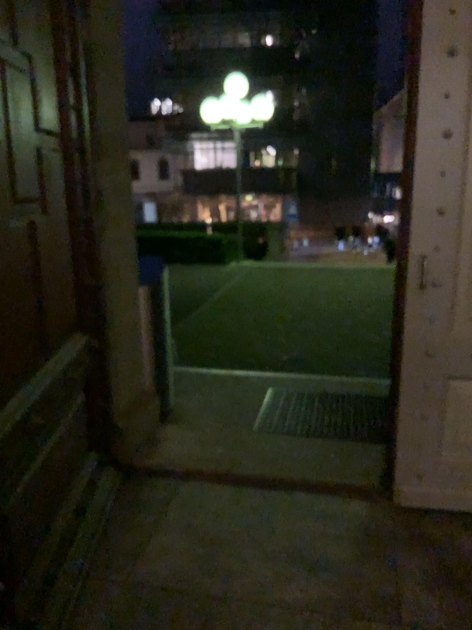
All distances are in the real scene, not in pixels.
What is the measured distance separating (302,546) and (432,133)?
1.80 metres

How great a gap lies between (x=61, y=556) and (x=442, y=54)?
2.41 metres

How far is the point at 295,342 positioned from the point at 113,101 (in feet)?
8.49

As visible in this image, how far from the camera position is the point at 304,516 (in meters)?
2.45

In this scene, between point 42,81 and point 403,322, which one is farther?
point 403,322

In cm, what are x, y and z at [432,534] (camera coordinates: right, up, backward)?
(86, -98, -233)

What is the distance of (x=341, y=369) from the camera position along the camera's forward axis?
428 cm

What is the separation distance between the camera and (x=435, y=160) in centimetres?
218

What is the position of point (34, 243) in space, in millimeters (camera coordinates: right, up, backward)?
(-672, 216, -1787)

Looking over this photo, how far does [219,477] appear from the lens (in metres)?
2.78

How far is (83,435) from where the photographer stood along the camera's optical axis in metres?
2.40

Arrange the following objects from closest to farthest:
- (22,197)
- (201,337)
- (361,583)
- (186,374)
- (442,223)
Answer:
(22,197)
(361,583)
(442,223)
(186,374)
(201,337)

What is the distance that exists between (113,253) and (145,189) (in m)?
0.53

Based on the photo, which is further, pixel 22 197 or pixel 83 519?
pixel 83 519

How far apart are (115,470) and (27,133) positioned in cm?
179

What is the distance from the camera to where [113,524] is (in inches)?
95.7

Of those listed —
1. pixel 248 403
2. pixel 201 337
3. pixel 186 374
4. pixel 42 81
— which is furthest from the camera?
pixel 201 337

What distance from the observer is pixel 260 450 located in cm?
305

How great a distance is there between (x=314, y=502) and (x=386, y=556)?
45 centimetres

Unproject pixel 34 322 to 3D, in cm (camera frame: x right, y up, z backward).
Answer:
(-67, -5, -178)

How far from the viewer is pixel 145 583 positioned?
2.07 m

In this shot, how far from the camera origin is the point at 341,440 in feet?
10.2
